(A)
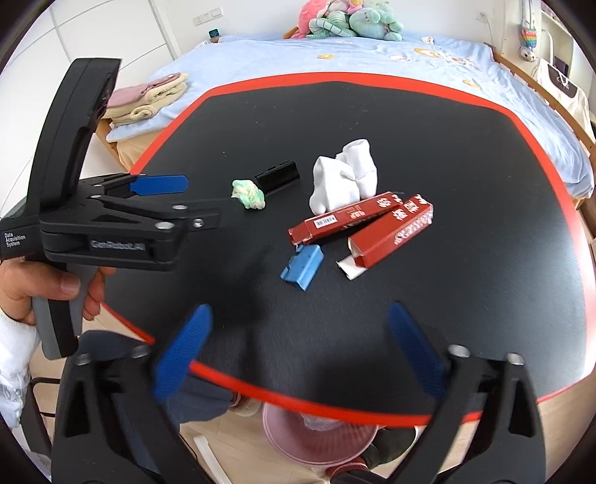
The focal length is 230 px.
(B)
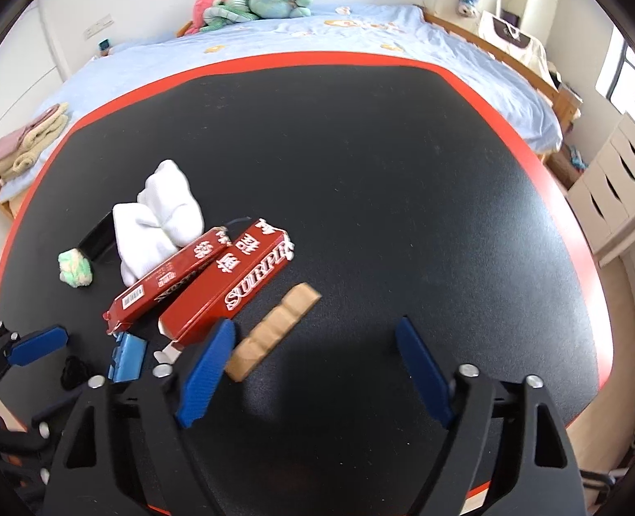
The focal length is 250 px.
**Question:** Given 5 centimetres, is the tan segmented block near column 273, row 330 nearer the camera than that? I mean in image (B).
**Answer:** No

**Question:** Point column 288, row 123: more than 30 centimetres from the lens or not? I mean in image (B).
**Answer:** No

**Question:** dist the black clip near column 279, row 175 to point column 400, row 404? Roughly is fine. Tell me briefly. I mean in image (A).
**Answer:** 22 centimetres or so.

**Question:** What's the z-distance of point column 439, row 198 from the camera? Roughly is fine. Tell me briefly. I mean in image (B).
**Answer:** I'd say 16 centimetres.

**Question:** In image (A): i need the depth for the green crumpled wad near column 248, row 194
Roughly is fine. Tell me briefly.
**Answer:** Depth: 20 centimetres.

